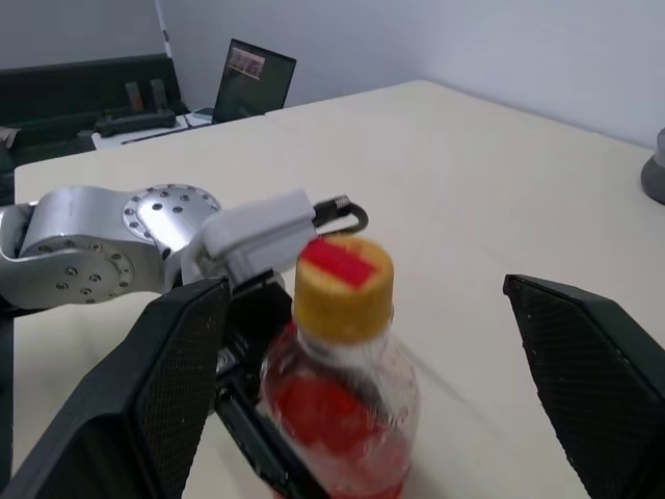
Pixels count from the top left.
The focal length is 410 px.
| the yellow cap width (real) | 0.028 metres. |
